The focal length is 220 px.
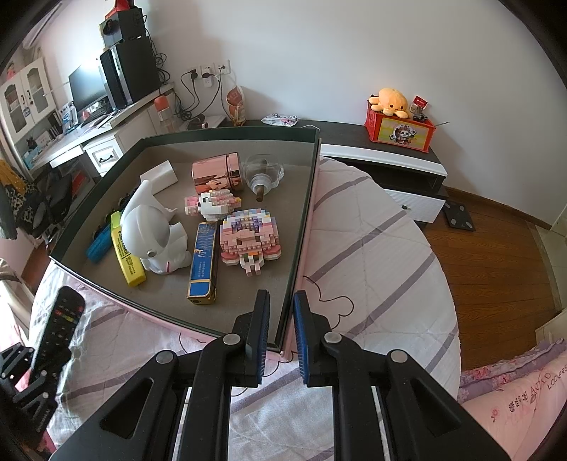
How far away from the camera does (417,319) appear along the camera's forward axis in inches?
5.75

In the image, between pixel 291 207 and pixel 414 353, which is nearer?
pixel 414 353

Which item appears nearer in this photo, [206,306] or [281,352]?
[281,352]

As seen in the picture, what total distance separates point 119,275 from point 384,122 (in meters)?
1.064

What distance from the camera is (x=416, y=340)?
0.135m

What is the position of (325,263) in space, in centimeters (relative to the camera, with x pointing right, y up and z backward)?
(4.0, -1.8, -18.5)

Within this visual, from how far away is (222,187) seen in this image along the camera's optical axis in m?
0.221

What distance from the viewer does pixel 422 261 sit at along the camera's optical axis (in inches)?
7.01

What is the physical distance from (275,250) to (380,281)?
0.093 metres

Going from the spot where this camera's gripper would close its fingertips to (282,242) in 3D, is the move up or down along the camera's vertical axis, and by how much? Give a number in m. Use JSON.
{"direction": "up", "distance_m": 0.037}

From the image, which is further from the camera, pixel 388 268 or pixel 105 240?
pixel 105 240

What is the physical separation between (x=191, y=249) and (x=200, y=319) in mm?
69

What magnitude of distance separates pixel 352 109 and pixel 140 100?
3.598 ft

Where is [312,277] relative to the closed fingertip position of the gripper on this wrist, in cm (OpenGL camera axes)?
(2.7, 0.7, -4.9)

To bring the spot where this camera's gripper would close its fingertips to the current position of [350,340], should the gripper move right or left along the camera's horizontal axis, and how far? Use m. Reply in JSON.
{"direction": "right", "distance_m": 0.026}

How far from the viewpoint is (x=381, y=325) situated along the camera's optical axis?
0.148m

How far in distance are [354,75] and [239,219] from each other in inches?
43.27

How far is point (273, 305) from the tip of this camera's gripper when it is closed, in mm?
37

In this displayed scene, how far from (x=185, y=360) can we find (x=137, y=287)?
152 mm

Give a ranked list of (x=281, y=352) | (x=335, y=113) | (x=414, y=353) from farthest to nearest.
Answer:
(x=335, y=113) > (x=414, y=353) > (x=281, y=352)

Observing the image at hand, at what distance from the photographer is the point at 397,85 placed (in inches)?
30.78

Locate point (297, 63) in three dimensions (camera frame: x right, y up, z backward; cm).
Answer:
(9.1, 88.5, -80.6)

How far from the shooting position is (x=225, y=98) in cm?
100.0

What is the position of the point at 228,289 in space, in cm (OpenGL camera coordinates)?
(-4.2, -3.9, -17.4)

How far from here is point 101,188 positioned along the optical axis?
220 millimetres

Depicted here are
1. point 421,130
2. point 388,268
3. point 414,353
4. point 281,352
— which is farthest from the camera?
point 421,130

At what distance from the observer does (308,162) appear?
10.26 inches
